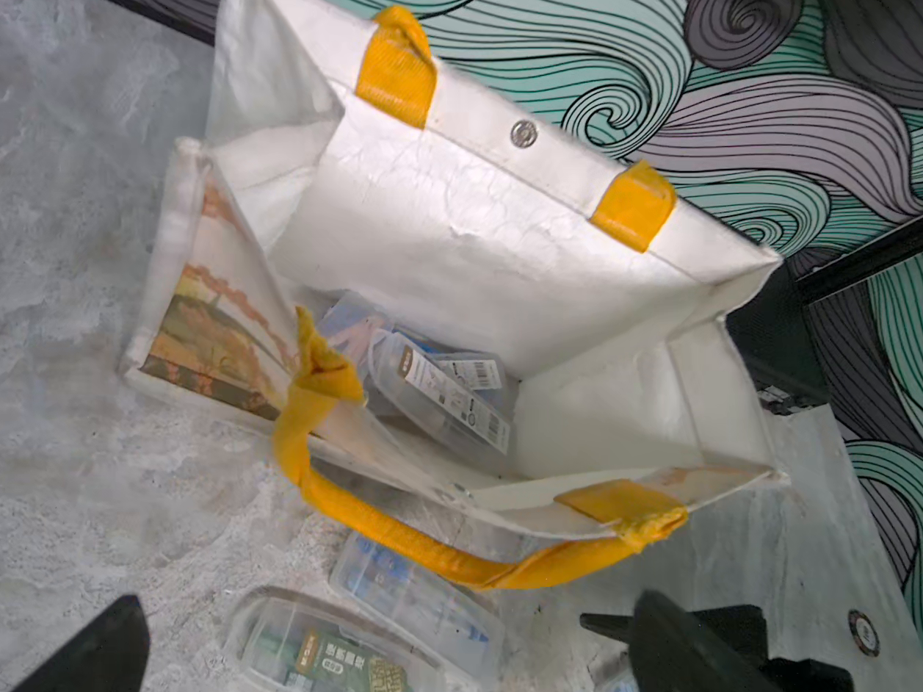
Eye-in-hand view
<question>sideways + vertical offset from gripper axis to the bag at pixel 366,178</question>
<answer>Left: 0.013 m, up: 0.033 m</answer>
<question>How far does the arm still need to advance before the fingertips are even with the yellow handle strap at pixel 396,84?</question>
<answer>0.213 m</answer>
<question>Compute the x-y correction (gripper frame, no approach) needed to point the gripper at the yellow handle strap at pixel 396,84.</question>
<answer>Right: 0.003 m, up: 0.078 m</answer>
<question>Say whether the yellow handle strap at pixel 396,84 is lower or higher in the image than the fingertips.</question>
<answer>Higher</answer>
